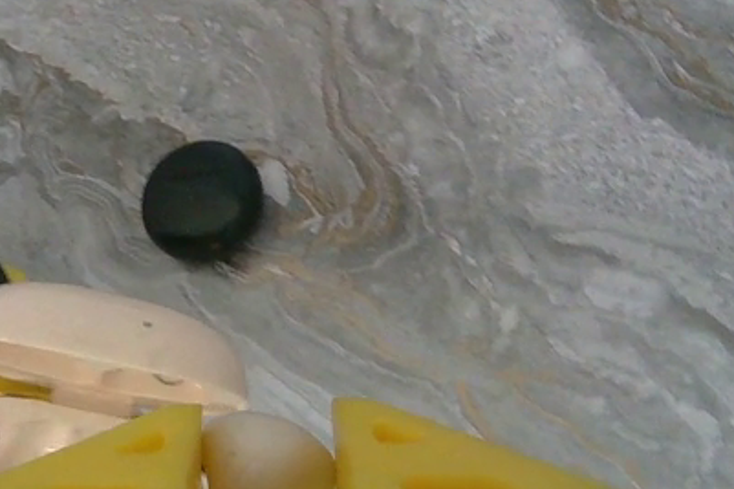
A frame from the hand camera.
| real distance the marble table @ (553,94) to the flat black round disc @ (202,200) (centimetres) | 13.9 |
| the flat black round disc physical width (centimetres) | 4.8 |
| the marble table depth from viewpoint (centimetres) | 27.1 |
